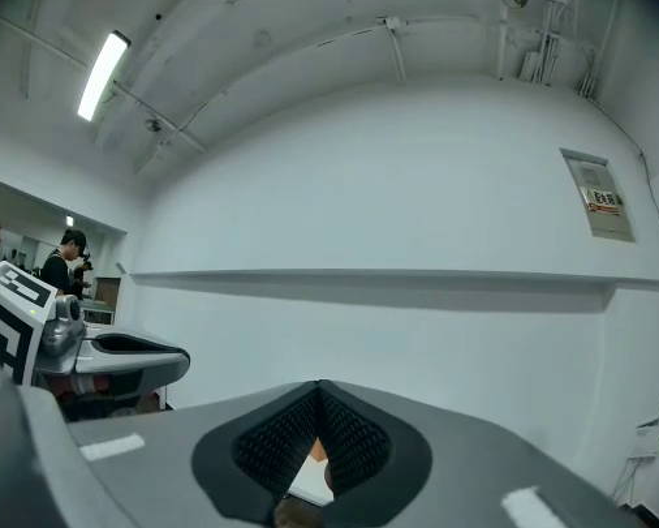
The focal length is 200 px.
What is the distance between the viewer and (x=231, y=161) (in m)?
1.74

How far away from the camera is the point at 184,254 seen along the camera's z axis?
1625 mm

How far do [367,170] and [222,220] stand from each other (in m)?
1.18

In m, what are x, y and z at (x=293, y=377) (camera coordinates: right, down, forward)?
(-0.212, 0.671, 1.038)

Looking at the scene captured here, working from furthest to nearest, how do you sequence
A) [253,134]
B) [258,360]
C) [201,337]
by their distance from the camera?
[253,134]
[201,337]
[258,360]

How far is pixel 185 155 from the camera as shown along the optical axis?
234.0cm

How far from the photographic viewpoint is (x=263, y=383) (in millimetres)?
1099

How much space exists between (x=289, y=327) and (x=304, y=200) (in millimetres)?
786

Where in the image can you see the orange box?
(317, 453)

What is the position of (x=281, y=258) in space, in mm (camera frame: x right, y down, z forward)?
(-274, -33, 1117)

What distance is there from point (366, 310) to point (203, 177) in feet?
7.30

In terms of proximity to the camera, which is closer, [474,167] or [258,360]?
[474,167]

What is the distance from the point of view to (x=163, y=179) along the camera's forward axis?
2.84m

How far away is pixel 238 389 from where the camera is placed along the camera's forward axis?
45.70 inches

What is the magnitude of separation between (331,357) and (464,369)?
2.207 ft

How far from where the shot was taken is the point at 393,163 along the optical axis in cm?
100.8

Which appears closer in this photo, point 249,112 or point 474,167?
point 474,167

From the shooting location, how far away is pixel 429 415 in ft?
0.19
